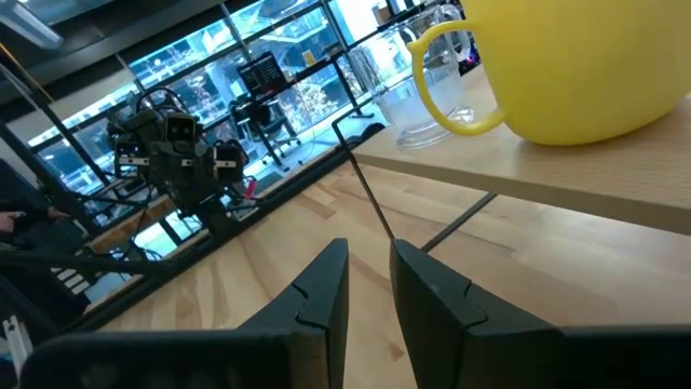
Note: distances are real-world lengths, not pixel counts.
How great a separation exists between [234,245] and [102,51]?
382.6 cm

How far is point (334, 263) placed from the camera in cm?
8.5

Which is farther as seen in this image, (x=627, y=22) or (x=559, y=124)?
(x=559, y=124)

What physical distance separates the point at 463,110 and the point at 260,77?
13.895 ft

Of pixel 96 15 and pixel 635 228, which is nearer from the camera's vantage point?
pixel 635 228

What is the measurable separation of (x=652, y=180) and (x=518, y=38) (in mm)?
75

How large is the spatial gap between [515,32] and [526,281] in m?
0.249

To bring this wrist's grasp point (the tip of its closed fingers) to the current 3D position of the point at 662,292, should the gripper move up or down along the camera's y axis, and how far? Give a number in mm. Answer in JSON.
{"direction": "down", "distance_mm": 55}

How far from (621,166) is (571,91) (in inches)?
1.46

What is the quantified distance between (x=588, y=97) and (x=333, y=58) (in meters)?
4.582

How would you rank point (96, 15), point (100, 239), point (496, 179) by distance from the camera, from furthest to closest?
point (96, 15) > point (100, 239) > point (496, 179)

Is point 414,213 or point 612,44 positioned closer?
point 612,44

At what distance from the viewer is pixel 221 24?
391.5 centimetres

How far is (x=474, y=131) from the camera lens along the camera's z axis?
0.603 feet

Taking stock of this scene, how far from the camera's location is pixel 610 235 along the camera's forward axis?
0.323 metres

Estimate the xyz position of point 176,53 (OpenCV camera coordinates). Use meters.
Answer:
(-1.840, -1.535, 3.801)

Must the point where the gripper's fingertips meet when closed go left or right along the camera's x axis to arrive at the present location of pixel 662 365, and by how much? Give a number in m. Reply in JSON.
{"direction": "right", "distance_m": 0.023}

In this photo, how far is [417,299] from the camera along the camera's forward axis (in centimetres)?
8.4

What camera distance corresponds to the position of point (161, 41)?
146.75 inches

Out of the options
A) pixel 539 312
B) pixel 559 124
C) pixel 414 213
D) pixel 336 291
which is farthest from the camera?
pixel 414 213

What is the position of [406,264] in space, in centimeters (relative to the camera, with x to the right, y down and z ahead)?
(1.6, 1.8, 9.0)

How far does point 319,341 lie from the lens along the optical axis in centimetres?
4.2

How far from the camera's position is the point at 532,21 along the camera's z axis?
138 mm

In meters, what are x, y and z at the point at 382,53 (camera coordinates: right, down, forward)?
(0.027, -0.103, 0.256)

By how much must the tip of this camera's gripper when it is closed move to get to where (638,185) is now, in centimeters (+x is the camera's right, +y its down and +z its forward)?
(10.0, -2.2, 2.1)

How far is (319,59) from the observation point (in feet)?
14.327

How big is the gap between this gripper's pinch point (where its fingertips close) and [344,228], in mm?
437
